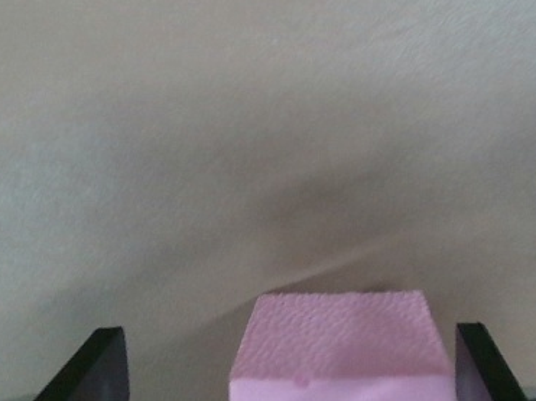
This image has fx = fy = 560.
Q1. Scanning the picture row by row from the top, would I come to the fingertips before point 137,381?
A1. yes

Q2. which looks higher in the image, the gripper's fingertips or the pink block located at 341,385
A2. the gripper's fingertips

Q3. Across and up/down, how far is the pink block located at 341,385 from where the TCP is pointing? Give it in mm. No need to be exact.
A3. 14 millimeters to the right, 5 millimeters down

